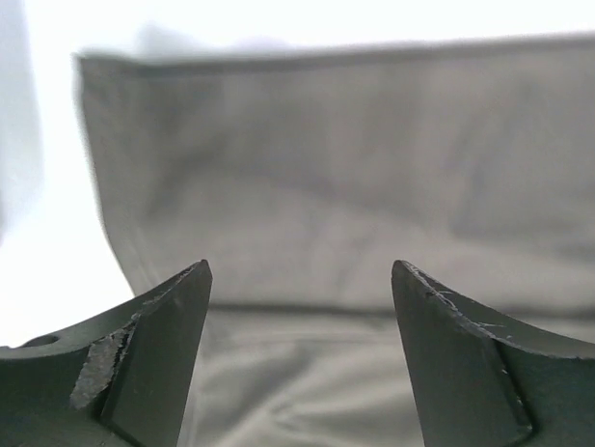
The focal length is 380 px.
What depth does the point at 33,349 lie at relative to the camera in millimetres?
66

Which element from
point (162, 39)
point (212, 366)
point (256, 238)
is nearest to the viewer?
point (162, 39)

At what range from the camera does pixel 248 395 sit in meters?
0.25

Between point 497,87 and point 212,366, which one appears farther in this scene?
point 212,366

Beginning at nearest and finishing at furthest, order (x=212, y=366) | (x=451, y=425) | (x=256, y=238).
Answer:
(x=451, y=425) < (x=256, y=238) < (x=212, y=366)

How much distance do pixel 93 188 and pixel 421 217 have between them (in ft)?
0.60

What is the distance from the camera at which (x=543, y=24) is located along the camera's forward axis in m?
0.18

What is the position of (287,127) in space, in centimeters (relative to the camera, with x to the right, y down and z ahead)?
(-0.5, -5.0, 19.7)

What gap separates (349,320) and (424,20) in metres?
0.17

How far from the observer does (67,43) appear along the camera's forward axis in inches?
7.18

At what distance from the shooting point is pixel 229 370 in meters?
0.24

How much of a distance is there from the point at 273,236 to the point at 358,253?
5.0 centimetres

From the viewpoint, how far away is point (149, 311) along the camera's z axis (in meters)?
0.10

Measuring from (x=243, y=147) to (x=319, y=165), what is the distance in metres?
0.04

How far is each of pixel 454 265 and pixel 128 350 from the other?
7.51 inches

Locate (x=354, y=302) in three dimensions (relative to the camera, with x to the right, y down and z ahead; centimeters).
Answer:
(3.5, 4.8, 22.9)

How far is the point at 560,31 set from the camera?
18.1 centimetres

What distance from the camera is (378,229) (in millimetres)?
215

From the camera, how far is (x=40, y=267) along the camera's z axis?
224 mm

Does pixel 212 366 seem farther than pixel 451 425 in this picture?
Yes

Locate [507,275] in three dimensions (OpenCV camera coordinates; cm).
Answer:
(12.7, 3.2, 22.4)

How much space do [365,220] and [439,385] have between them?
12.2 cm
